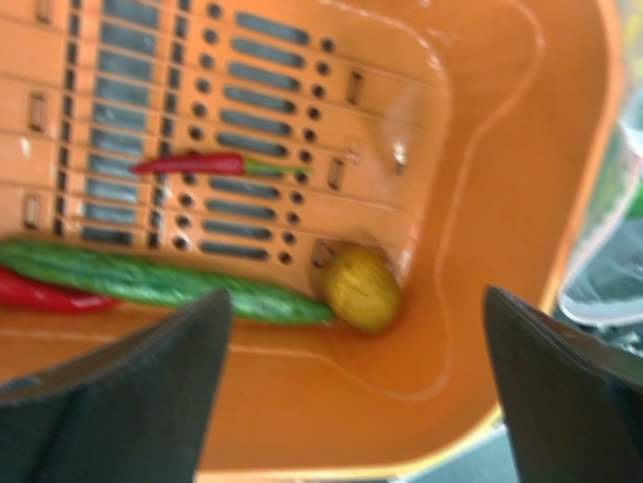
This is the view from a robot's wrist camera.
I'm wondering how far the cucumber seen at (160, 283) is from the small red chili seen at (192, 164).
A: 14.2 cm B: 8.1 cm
B: 8.1 cm

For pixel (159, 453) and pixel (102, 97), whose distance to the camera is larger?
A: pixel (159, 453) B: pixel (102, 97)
B: pixel (102, 97)

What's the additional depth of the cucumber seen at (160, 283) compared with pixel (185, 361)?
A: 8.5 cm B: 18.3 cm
B: 18.3 cm

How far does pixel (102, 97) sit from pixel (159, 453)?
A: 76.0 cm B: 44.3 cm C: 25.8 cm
C: 25.8 cm

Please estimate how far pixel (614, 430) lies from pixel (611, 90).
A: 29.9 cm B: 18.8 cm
B: 18.8 cm

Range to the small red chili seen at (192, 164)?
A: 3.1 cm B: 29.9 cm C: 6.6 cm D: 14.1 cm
B: 29.9 cm

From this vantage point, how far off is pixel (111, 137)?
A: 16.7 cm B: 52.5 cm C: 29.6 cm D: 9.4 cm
C: 29.6 cm

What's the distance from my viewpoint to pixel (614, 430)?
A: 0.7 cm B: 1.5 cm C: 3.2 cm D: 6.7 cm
D: 6.7 cm

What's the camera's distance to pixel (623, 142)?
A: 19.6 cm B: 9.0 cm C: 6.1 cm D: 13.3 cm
A: 19.6 cm

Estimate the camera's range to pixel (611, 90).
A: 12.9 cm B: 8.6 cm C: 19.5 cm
C: 19.5 cm

